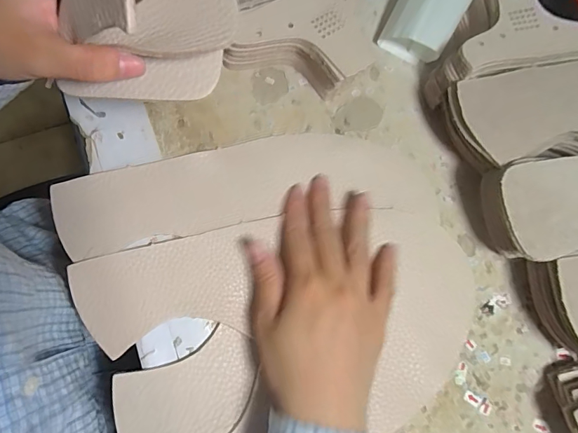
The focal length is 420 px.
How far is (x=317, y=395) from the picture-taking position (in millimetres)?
251

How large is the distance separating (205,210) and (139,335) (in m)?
0.100

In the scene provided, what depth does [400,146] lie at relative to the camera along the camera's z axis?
0.355 meters

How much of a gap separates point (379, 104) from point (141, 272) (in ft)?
0.766

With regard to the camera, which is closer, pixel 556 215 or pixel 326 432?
pixel 326 432

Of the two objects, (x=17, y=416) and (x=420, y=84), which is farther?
(x=420, y=84)

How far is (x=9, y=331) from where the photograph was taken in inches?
8.25

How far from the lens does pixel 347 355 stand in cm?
26.5

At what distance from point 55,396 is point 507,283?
1.073 feet

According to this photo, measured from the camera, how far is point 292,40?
0.303 m

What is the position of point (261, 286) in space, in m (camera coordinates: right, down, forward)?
(-0.020, 0.046, 0.288)

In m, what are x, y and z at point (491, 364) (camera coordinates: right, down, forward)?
(0.142, 0.104, 0.340)

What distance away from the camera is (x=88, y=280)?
0.294 m

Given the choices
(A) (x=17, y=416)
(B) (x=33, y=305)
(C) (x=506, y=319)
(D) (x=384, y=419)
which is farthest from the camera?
(C) (x=506, y=319)

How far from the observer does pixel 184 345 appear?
0.974ft

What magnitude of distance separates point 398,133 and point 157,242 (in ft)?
0.693

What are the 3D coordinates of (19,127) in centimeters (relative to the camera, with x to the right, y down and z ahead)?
(-79.5, -26.1, 111.8)

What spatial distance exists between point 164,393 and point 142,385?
0.016 metres

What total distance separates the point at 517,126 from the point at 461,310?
139 mm

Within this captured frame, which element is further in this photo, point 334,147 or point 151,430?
point 334,147

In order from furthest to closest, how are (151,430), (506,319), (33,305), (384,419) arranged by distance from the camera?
(506,319), (384,419), (151,430), (33,305)

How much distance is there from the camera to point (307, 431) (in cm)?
24.4

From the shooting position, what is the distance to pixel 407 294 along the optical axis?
13.05 inches
